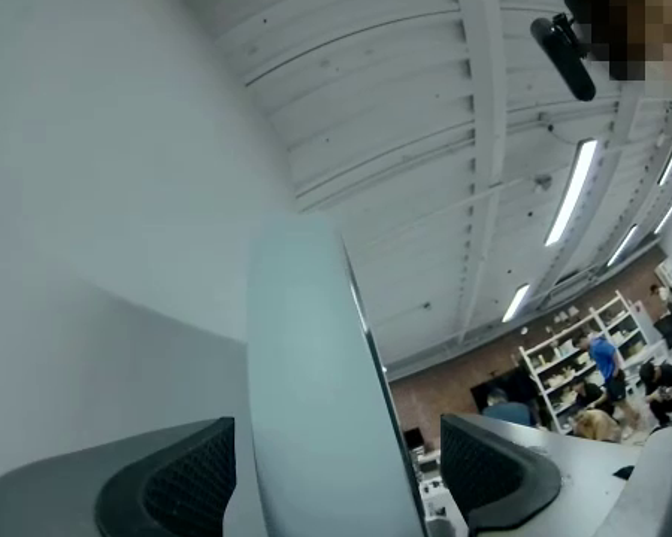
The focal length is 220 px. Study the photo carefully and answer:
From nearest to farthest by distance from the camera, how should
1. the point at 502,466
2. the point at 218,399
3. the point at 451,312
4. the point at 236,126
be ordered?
the point at 502,466, the point at 218,399, the point at 236,126, the point at 451,312

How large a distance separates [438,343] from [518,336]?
1858mm

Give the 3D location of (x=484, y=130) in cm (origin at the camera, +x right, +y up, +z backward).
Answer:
(97.5, 96.5, -128.3)

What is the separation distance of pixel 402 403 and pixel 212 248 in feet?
17.241

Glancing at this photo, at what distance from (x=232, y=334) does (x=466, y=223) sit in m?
2.388

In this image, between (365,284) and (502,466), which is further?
(365,284)

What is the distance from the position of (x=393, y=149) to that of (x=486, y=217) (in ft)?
3.419

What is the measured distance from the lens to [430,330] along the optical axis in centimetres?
382.6

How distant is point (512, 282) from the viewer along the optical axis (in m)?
3.255

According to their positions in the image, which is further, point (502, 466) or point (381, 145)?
point (381, 145)

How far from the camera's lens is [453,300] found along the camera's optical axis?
10.440 ft

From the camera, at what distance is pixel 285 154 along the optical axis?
1.169 metres

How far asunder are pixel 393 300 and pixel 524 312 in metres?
3.660

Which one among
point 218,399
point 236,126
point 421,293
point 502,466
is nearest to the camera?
point 502,466

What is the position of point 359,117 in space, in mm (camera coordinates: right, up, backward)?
(133, 907, -1255)

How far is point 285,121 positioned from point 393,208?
1.019 m

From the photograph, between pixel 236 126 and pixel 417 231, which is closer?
pixel 236 126

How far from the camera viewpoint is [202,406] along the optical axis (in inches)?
5.34

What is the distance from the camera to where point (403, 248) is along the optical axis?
2.173 meters

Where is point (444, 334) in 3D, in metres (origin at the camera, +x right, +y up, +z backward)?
(2.215, -1.301, -4.180)

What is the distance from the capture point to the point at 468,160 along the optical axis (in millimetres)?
1577

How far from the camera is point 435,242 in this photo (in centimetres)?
219.7

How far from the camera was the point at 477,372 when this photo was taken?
4006mm
